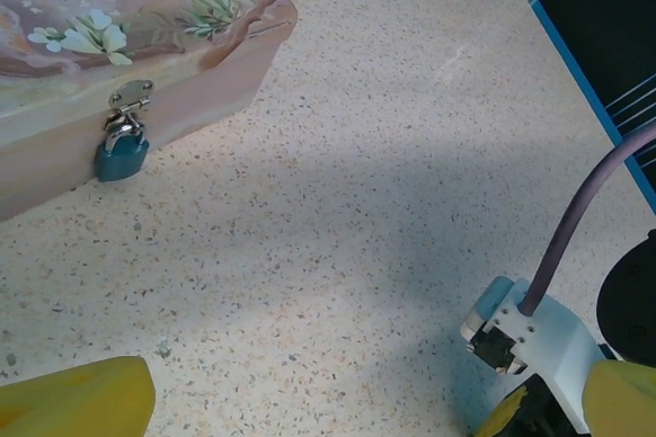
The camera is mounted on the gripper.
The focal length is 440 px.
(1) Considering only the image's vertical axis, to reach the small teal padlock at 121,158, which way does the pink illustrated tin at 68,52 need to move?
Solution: down
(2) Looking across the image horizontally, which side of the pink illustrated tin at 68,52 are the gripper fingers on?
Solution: right
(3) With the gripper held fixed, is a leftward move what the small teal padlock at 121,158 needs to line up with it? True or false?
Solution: false
